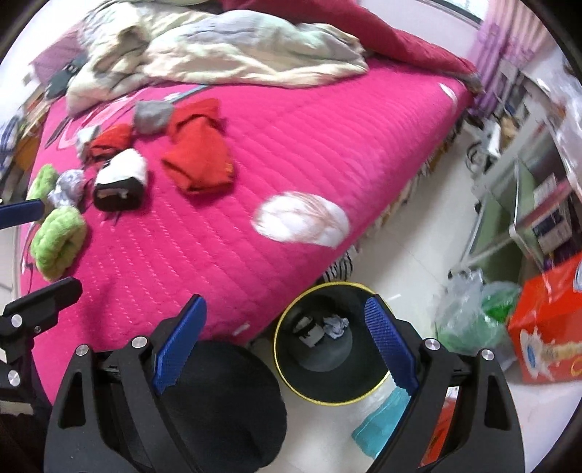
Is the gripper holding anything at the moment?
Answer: No, its black fingers are open and empty.
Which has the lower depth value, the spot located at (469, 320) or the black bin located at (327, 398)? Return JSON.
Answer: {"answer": "black bin"}
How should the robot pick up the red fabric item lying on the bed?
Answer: Pinch a fold and lift gently.
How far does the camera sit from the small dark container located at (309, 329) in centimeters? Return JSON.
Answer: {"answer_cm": 56.9}
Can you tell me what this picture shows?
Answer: A robot gripper reaches over a bed with a bright pink quilted cover and several small soft items on it, beside a round black bin on the floor and a cluttered shelf.
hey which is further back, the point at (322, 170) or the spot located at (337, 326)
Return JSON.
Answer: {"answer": "spot located at (337, 326)"}
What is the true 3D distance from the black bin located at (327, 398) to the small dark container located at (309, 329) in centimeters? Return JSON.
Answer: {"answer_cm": 23.3}
